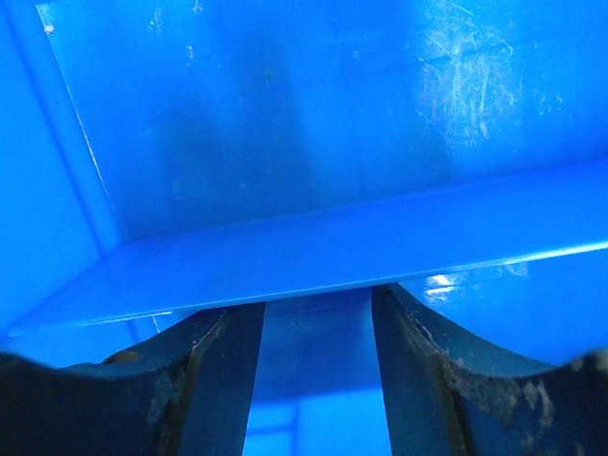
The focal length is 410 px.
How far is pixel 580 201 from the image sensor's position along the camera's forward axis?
11.5 cm

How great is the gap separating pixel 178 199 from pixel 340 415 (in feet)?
0.367

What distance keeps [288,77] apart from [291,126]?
1.6 centimetres

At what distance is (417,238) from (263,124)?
65 mm

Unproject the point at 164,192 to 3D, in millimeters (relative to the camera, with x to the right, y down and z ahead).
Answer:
(-50, -13, 151)

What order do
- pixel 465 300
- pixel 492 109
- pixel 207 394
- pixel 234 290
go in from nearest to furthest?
pixel 207 394 → pixel 234 290 → pixel 492 109 → pixel 465 300

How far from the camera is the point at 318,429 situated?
0.176 metres

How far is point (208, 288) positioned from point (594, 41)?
139 mm

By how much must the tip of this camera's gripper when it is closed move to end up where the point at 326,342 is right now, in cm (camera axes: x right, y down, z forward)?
(0.4, 2.7, 1.7)

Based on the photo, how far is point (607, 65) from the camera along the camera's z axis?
125 mm

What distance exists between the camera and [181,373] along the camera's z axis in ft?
0.228

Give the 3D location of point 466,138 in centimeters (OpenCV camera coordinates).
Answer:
(5.6, -3.1, 13.8)

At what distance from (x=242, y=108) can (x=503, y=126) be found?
0.291 ft

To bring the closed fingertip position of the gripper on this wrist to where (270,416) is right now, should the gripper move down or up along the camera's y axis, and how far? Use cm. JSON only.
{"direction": "down", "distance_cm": 6.0}

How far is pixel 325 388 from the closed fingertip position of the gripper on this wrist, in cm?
5.3

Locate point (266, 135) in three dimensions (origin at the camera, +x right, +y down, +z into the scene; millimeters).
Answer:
(-13, -32, 142)

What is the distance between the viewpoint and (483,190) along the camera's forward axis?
13.7cm

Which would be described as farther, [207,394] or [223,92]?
[223,92]

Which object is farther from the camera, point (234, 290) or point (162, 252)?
point (162, 252)

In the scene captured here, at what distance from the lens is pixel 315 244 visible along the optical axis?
0.414 ft

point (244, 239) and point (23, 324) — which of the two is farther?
point (244, 239)

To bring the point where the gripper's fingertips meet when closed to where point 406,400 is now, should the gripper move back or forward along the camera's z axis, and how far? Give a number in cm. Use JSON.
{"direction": "back", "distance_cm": 5.9}

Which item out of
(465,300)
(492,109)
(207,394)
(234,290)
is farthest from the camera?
(465,300)

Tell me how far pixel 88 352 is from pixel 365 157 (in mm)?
110

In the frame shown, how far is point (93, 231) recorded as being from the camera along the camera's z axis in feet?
0.472

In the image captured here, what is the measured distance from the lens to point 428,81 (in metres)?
0.132

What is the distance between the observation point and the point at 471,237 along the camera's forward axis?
4.36 inches
